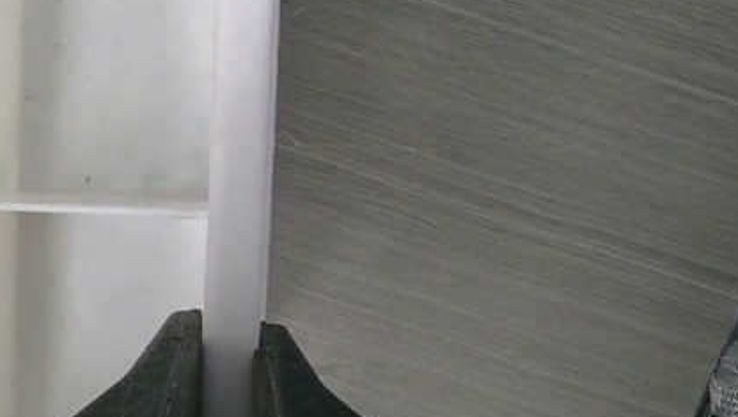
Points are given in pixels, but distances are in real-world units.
distance between point (190, 394) and point (694, 160):
14 inches
nearer of point (694, 160) and point (64, 93):
point (64, 93)
which nearer point (190, 394) or point (689, 70):
point (190, 394)
point (321, 332) distance from lens:
15 inches
point (192, 240) camera depth:
7 inches
point (737, 249) camera depth:
17 inches
